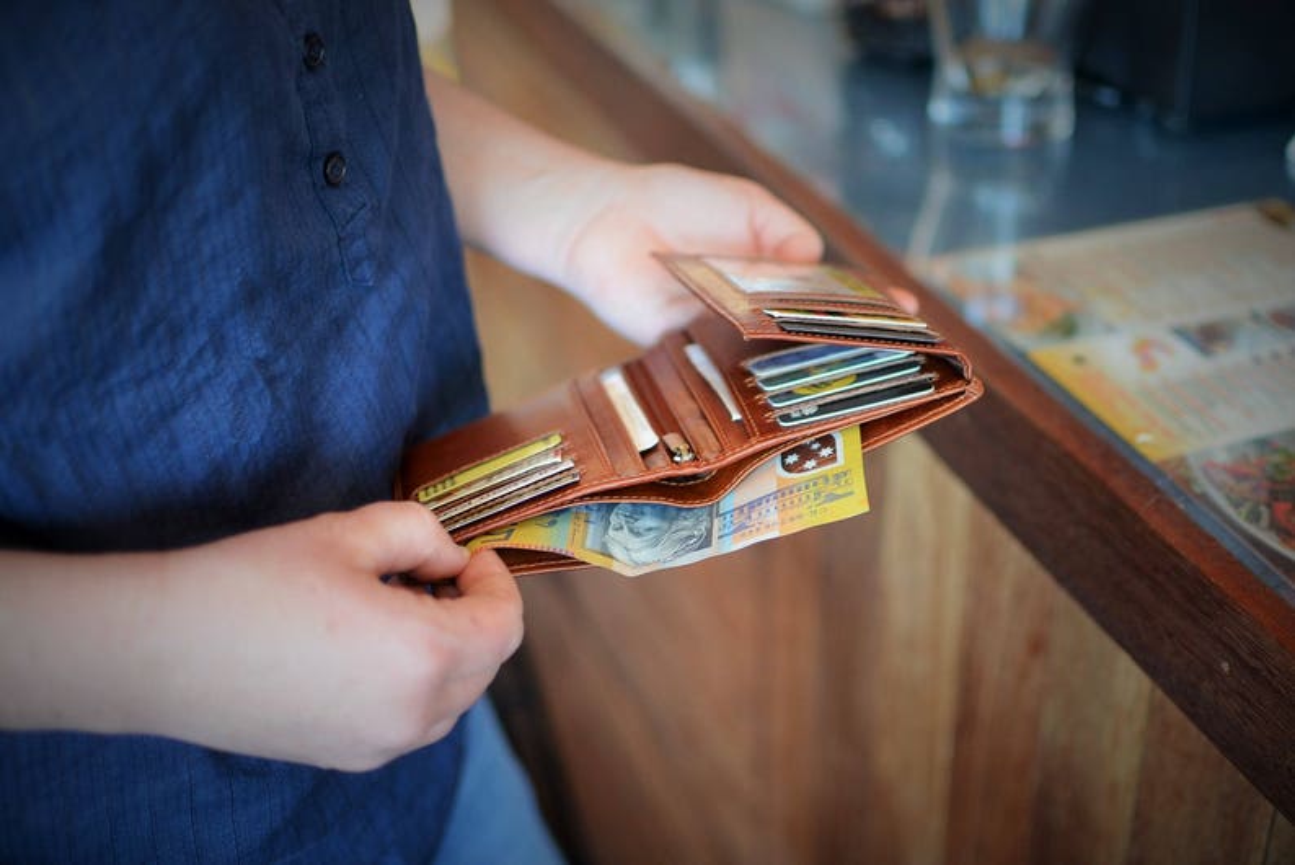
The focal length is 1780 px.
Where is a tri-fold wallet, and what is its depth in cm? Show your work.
Pixel: (700, 426)
Endpoints: (441, 519), (940, 338)
Size in pixels = sqrt((940 - 441)**2 + (519 - 338)**2) = 531 px
True size ~ 19.8 cm
Depth = focal length * true size / size in pixels = 1780 * 19.8 / 531 = 66.4 cm
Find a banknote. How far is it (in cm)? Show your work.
Pixel: (707, 526)
Endpoints: (468, 545), (863, 477)
Size in pixels = sqrt((863 - 468)**2 + (545 - 477)**2) = 401 px
True size ~ 14.9 cm
Depth = focal length * true size / size in pixels = 1780 * 14.9 / 401 = 66.1 cm
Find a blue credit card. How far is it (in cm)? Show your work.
Pixel: (830, 371)
Endpoints: (755, 382), (912, 353)
Size in pixels = sqrt((912 - 755)**2 + (382 - 353)**2) = 160 px
True size ~ 6.0 cm
Depth = focal length * true size / size in pixels = 1780 * 6.0 / 160 = 66.8 cm
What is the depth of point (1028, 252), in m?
0.859
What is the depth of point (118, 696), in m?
0.561
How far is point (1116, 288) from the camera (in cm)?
81.5
